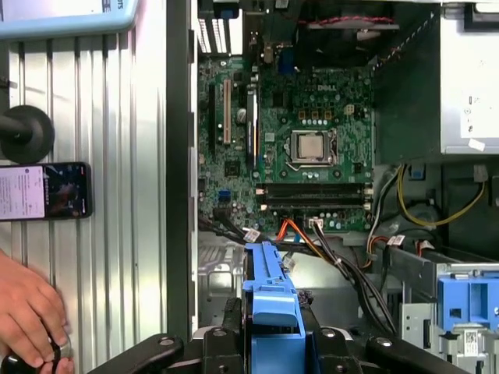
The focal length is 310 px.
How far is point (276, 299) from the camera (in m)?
0.127
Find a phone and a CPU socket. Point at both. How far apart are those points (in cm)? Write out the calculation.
Phone: at (40, 191), depth ~ 42.6 cm
CPU socket: at (313, 148), depth ~ 42.5 cm
Difference across the image ~ 38.3 cm
Depth difference = 42.6 - 42.5 = 0.1 cm
Straight-line distance = sqrt(difference across the image**2 + depth difference**2) = sqrt(38.3**2 + 0.1**2) = 38.3 cm
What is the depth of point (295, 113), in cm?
43.0
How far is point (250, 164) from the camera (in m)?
0.364
